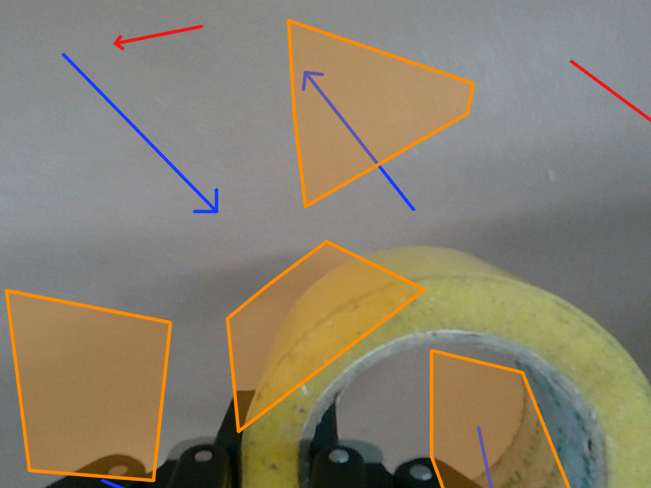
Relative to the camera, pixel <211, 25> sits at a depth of 0.279 m.
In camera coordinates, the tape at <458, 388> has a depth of 0.324 m.
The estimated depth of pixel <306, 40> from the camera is 0.285 m.
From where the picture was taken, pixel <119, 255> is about 0.294 m away.
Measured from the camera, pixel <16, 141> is 0.280 m away.
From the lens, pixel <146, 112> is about 0.283 m away.
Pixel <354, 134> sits 0.295 m from the camera.
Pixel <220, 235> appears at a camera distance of 0.297 m.
